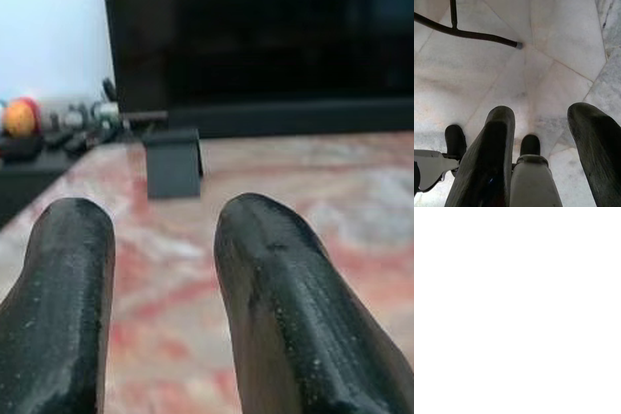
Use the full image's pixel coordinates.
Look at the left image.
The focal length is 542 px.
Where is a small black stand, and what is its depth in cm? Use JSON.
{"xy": [173, 162], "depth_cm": 65.2}
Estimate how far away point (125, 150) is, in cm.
87.5
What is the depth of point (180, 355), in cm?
38.5
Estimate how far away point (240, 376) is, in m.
0.089
